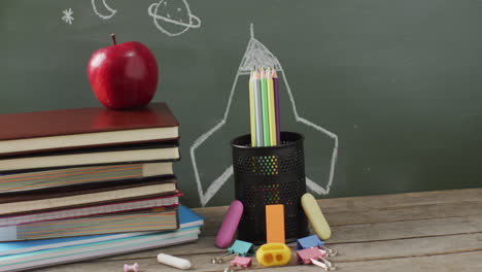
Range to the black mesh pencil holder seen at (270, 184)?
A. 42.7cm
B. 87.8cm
B.
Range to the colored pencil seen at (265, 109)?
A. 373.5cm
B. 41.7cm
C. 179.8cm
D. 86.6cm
D.
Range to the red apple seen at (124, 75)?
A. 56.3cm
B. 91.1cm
B.
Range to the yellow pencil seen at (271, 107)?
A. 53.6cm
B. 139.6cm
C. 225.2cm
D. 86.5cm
D.
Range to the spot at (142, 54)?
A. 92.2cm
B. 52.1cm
A.
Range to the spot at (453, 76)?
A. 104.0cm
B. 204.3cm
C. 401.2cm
A.
